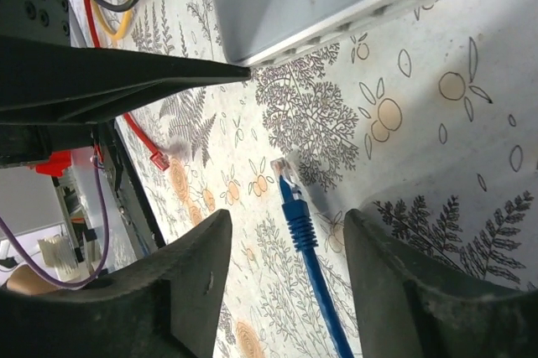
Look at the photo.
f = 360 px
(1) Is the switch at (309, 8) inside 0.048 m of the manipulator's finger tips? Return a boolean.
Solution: False
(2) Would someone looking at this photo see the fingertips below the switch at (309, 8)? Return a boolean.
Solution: True
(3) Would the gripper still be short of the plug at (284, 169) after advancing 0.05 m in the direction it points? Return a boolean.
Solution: False
